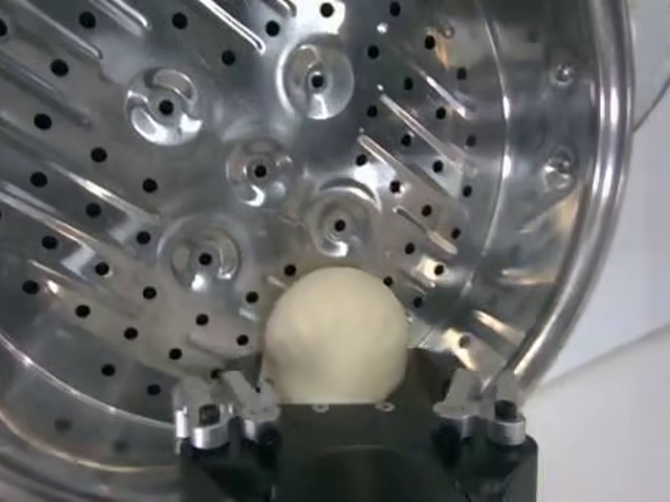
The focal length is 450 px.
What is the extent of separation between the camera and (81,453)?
193 millimetres

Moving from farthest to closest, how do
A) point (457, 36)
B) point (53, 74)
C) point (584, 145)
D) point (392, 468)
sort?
point (457, 36), point (584, 145), point (53, 74), point (392, 468)

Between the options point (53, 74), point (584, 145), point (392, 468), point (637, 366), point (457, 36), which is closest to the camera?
point (392, 468)

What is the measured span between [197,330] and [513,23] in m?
0.217

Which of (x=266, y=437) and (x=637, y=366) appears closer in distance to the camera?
(x=266, y=437)

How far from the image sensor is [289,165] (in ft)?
0.736

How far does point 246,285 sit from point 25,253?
0.102 metres

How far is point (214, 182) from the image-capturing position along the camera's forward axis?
21.5cm

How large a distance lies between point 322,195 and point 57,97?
126mm

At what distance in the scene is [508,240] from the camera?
0.812ft

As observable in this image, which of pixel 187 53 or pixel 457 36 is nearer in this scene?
pixel 187 53

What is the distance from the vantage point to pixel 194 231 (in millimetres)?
219

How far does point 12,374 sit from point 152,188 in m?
0.104

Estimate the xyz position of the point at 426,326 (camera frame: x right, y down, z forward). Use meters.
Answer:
(0.054, 0.045, 0.269)

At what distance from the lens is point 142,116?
0.652ft

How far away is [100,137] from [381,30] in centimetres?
14.2

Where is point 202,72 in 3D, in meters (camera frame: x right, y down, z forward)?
(-0.060, -0.080, 0.202)

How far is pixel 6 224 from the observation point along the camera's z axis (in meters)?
0.193

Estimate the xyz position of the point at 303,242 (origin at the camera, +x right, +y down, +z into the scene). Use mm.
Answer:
(-17, -5, 235)

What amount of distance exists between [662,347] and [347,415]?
57.2cm

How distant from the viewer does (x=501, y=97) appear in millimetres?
241

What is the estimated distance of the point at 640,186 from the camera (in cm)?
49.6

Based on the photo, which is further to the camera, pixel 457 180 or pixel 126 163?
pixel 457 180
